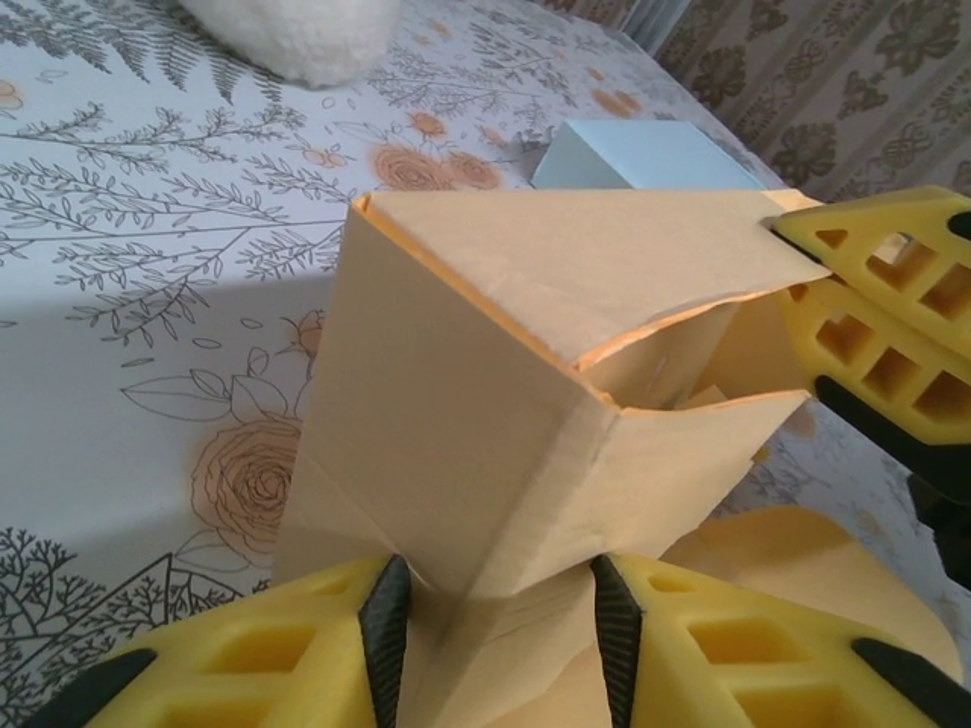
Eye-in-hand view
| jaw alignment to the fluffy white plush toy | Left 77 millimetres, up 86 millimetres. |
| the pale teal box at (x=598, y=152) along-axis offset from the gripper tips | 242 millimetres. |
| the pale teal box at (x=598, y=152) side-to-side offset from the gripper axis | Right 51 millimetres. |
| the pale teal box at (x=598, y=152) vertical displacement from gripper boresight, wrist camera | Up 39 millimetres. |
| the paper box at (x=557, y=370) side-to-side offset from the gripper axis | Right 5 millimetres. |
